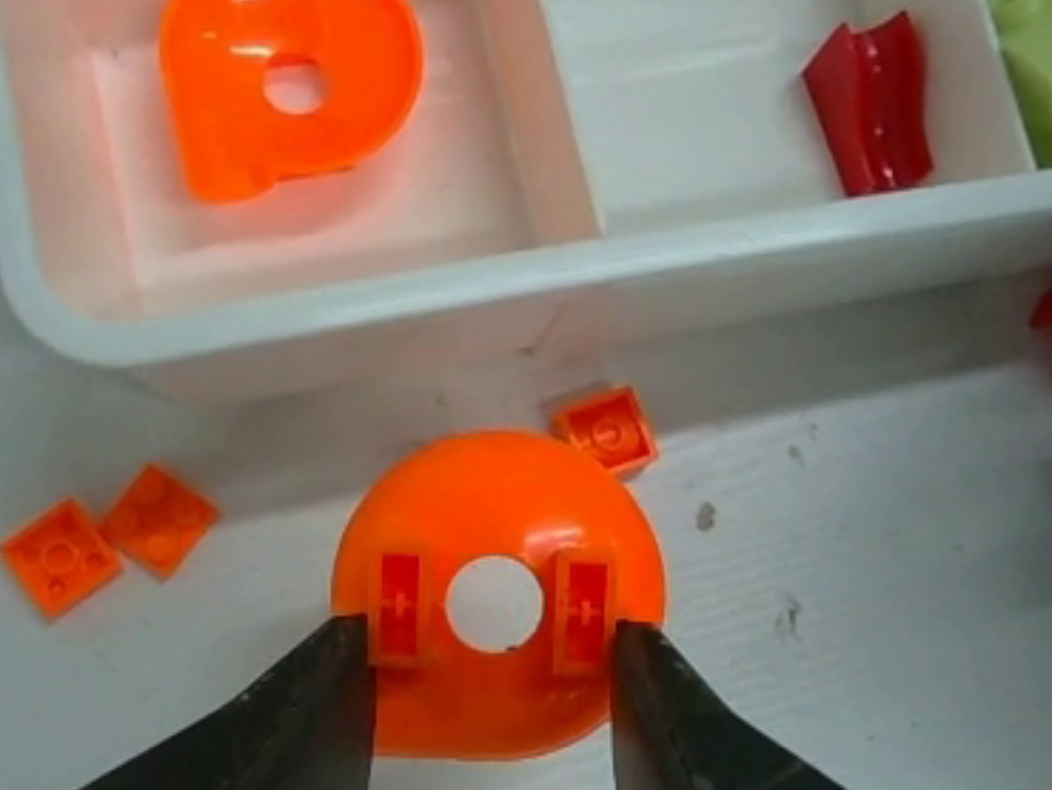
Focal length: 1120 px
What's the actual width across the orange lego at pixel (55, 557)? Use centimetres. 1.6 cm
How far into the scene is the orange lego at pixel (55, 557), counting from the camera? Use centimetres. 20.1 cm
